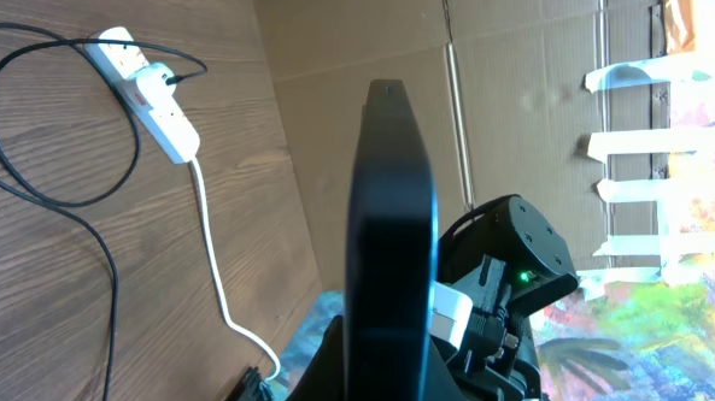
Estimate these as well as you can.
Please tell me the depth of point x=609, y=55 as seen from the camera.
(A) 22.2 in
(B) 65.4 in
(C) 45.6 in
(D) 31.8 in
D

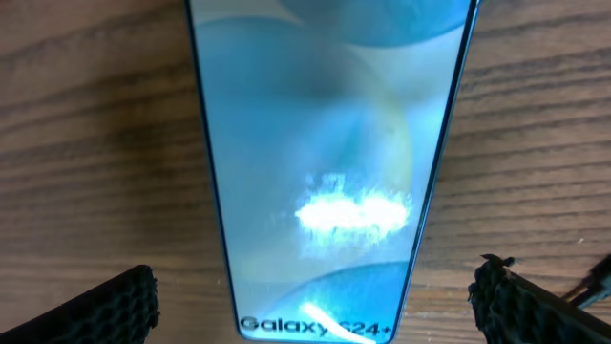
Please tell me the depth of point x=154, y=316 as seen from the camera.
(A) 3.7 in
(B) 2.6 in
A

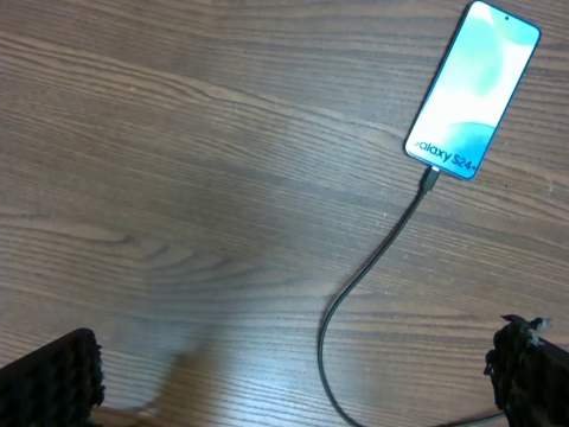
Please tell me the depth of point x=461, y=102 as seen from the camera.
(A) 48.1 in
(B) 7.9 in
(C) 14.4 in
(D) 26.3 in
C

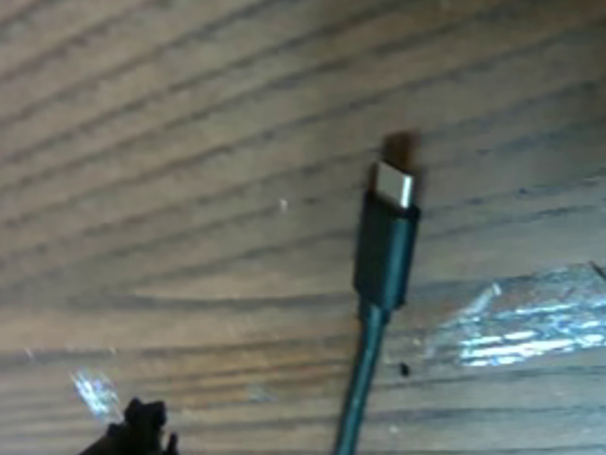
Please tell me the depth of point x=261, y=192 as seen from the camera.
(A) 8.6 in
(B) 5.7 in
B

